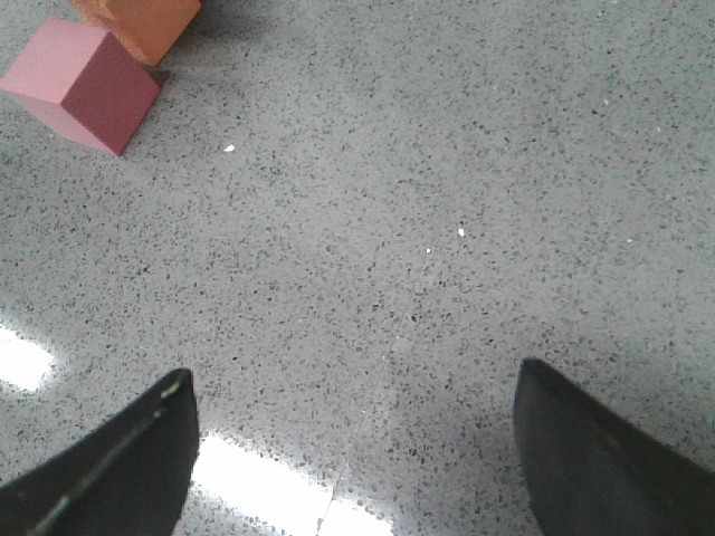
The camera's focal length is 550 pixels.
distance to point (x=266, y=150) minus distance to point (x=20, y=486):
28.7 centimeters
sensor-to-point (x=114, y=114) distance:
37.2 centimeters
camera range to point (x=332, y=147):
34.8 centimeters
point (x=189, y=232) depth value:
35.0 centimeters
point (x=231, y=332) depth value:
31.6 centimeters
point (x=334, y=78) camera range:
36.9 centimeters
